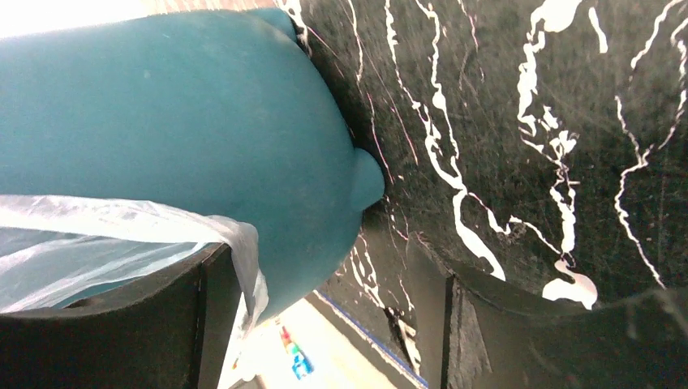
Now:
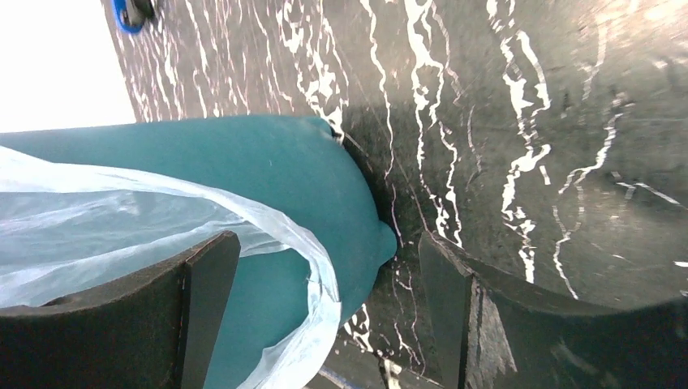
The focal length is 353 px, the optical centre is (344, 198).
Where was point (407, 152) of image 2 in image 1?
[375, 37]
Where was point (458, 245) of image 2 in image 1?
[458, 179]
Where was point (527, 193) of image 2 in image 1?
[562, 76]
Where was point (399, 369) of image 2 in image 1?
[414, 332]
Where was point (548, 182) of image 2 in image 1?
[601, 47]
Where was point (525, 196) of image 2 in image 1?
[557, 84]
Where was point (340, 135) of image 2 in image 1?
[302, 30]
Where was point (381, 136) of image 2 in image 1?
[343, 18]
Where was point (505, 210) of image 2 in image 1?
[524, 115]
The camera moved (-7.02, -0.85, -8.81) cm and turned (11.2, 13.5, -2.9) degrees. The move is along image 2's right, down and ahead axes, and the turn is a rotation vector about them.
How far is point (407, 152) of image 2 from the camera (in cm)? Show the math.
In image 1: (375, 37)
Lens distortion: small
Without the rotation = (375, 37) rotated by (-11.2, -13.5, 2.9) degrees = (298, 114)
Disparity in x = 298 − 407 = -109 px
Pixels from centre = 298 − 344 = -46 px
Depth = (focal length × move right − pixels from centre × move ahead) ÷ disparity = (353 × (-7.02) − (-46) × (-8.81)) ÷ (-109) = (-2478.06 − 405.26) ÷ (-109) = -2883.32 ÷ (-109) = 26.5 cm
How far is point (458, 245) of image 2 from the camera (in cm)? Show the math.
In image 1: (458, 179)
Lens distortion: small
Without the rotation = (458, 179) rotated by (-11.2, -13.5, 2.9) degrees = (371, 251)
Disparity in x = 371 − 458 = -87 px
Pixels from centre = 371 − 344 = 27 px
Depth = (focal length × move right − pixels from centre × move ahead) ÷ disparity = (353 × (-7.02) − 27 × (-8.81)) ÷ (-87) = (-2478.06 − (-237.87)) ÷ (-87) = -2240.19 ÷ (-87) = 25.7 cm
